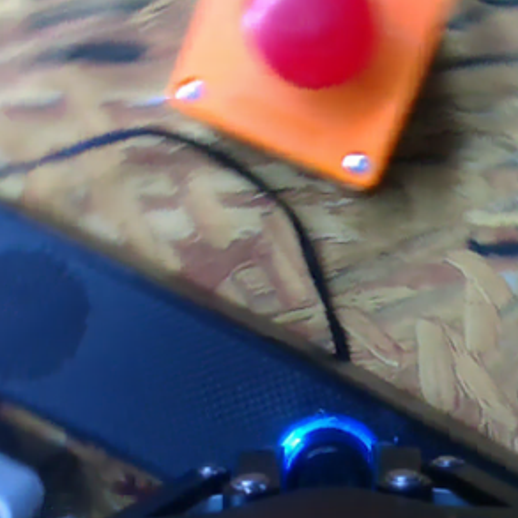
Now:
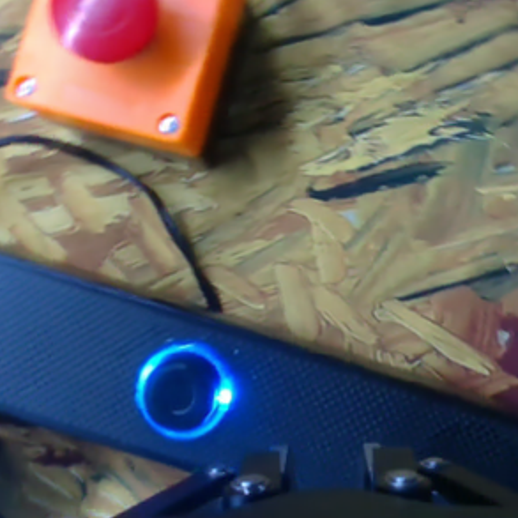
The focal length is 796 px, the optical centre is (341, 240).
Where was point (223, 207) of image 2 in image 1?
[369, 243]
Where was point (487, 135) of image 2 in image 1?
out of view
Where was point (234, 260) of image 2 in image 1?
[372, 305]
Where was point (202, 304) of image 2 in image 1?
[329, 349]
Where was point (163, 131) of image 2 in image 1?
[347, 168]
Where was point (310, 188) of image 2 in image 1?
[470, 238]
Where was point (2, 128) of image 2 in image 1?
[125, 111]
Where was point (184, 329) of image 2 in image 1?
[334, 401]
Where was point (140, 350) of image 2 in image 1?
[279, 416]
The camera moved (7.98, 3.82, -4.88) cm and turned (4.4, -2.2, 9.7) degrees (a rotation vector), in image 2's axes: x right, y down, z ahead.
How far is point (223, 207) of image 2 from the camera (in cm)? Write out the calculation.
Match in image 1: (369, 243)
Lens distortion: small
With the camera's turn undone = (369, 243) rotated by (-4.4, 2.2, -9.7) degrees = (405, 297)
Shift in x = 405 − 223 = 182 px
Pixels from centre = 405 − 341 = 64 px
Depth = (focal length × move right − pixels from centre × move ahead) / shift = (796 × 7.98 − 64 × (-4.88)) / 182 = (6352.08 − (-312.32)) / 182 = 6664.4 / 182 = 36.6 cm
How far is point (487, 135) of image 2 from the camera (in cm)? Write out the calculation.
Match in image 1: out of view, so can't triangulate
Depth ≈ 36.9 cm
